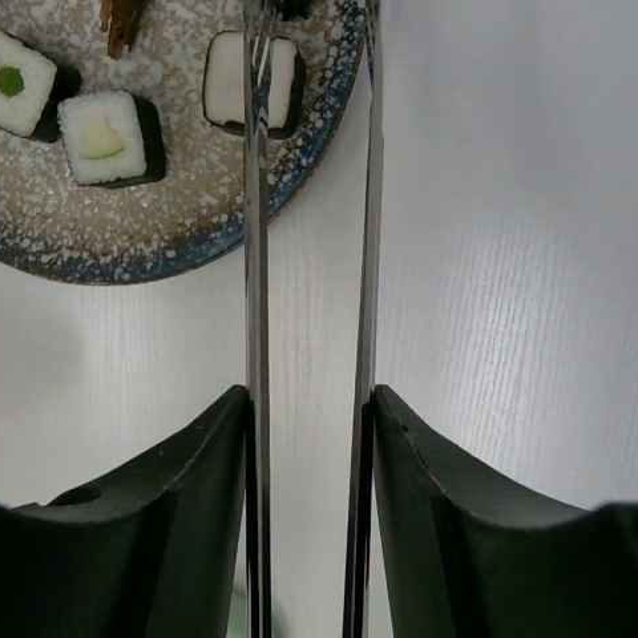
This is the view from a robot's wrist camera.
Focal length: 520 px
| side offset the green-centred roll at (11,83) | left: 14.3 cm |
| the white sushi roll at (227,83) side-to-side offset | left: 3.8 cm |
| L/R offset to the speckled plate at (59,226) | left: 13.7 cm |
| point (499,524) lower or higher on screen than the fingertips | lower |
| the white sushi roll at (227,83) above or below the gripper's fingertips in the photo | above |
